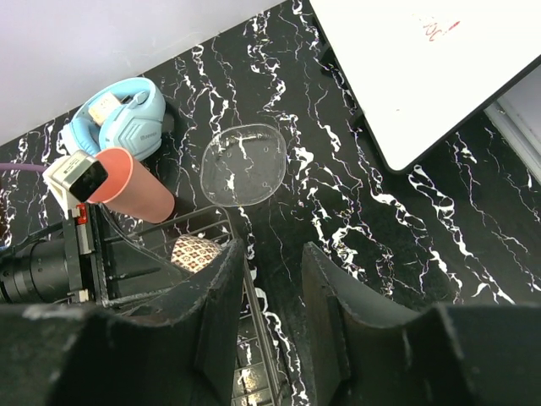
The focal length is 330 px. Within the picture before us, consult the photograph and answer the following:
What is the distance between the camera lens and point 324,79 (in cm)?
56.4

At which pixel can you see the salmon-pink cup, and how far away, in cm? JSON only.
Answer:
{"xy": [139, 190], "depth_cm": 46.3}

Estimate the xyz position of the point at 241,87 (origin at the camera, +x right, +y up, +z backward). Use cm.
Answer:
(-6.0, 22.0, -61.2)

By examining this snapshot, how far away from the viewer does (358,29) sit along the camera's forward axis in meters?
0.493

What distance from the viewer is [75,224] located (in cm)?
30.0

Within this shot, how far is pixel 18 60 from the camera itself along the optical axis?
61.0cm

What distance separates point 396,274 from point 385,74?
269 mm

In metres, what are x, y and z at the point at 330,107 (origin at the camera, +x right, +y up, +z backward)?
(0.092, 0.162, -0.541)

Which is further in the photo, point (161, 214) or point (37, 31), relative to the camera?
point (37, 31)

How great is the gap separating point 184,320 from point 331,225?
0.418 metres

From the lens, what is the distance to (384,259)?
1.426 ft

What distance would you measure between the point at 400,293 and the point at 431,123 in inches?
8.26

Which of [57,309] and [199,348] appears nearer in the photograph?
[57,309]

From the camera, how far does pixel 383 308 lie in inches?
2.96

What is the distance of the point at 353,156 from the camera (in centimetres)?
49.8

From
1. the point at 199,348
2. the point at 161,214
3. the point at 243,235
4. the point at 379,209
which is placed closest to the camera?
the point at 199,348

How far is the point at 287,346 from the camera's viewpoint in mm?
431

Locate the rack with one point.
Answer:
[254, 338]

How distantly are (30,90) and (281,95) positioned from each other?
522 mm
